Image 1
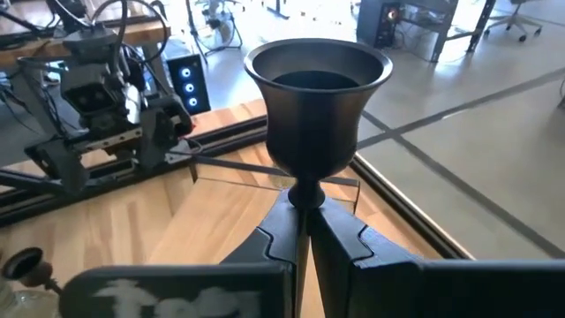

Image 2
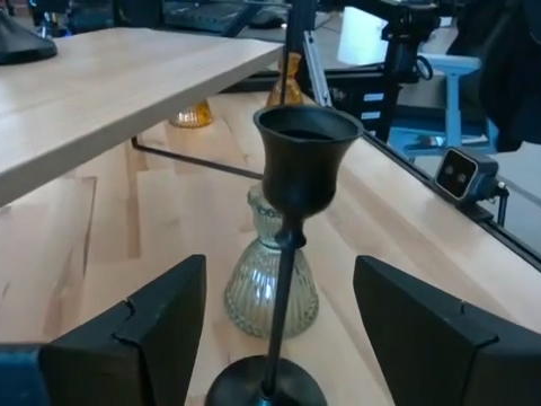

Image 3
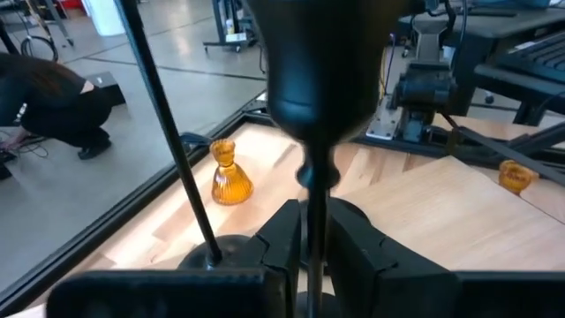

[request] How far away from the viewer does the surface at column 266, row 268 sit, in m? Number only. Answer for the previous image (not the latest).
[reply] 0.24
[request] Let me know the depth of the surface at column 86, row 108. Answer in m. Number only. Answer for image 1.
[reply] 0.33
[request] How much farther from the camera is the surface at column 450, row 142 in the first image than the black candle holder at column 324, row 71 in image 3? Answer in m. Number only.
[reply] 1.93
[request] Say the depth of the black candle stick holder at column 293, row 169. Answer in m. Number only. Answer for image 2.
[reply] 0.11
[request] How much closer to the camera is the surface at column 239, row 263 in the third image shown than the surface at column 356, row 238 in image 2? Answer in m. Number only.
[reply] 0.28
